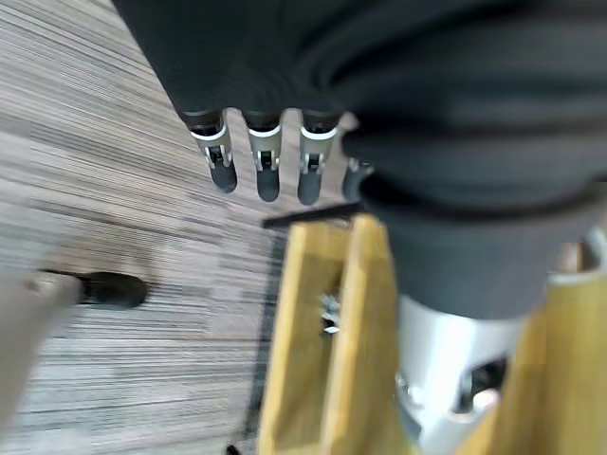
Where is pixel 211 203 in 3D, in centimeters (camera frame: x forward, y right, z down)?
(63.8, -21.4, -9.1)

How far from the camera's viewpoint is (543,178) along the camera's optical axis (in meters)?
0.06

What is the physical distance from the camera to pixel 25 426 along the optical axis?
19.03 inches

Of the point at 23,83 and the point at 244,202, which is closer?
the point at 23,83

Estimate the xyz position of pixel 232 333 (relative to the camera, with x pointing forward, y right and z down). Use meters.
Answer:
(0.707, -0.185, 0.209)

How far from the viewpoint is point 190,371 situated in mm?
654

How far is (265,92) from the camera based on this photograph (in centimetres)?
8.0

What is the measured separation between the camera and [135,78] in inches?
21.02

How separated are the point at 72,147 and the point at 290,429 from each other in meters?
0.68

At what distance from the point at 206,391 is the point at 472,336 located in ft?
2.35

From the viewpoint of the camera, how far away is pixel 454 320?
3.95 inches

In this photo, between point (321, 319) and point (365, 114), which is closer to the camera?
point (365, 114)

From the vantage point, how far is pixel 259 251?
2.383 feet

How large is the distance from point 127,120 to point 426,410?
0.62 meters

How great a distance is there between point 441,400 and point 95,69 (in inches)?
26.37

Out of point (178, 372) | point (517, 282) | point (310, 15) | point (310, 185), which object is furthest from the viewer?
point (178, 372)

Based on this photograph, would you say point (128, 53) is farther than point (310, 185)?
Yes

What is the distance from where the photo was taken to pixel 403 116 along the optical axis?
0.06m

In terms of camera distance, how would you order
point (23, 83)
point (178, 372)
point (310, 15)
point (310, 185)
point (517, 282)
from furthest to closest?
point (178, 372) → point (23, 83) → point (310, 185) → point (517, 282) → point (310, 15)

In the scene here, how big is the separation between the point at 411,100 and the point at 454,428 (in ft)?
0.54

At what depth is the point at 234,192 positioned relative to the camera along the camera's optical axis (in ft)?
2.19

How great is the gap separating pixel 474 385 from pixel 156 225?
0.59m

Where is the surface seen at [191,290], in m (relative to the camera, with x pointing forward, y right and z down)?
(0.634, -0.255, 0.096)
